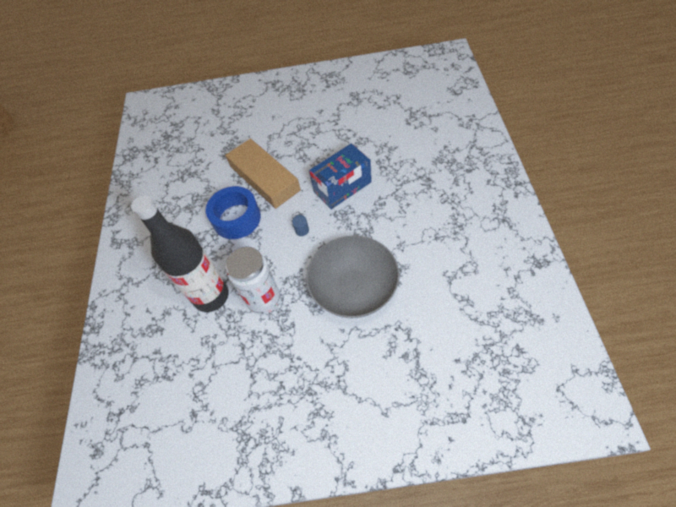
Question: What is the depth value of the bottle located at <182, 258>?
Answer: The photo places the bottle located at <182, 258> at a depth of 73.9 centimeters.

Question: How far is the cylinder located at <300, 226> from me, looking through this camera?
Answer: The camera sees the cylinder located at <300, 226> at a depth of 93.8 centimeters.

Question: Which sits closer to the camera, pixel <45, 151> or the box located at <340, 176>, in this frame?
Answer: From the camera's viewpoint, the closer of pixel <45, 151> and the box located at <340, 176> is the box located at <340, 176>.

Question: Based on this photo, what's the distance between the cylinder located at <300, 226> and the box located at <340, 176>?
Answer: The actual distance between the cylinder located at <300, 226> and the box located at <340, 176> is close to 13.3 centimeters.

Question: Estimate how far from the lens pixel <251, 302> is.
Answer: The range from the camera to pixel <251, 302> is 83.2 centimeters.

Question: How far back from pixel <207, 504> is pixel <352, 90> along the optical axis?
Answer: How much farther pixel <352, 90> is than pixel <207, 504> from the camera: 47.0 centimeters.

